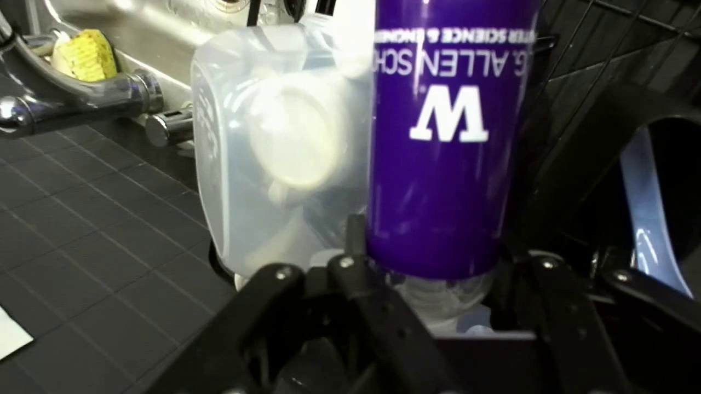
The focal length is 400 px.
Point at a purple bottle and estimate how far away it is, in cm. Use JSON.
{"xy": [453, 44], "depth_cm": 10.5}
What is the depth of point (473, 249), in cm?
12.8
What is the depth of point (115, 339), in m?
0.388
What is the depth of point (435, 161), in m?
0.117
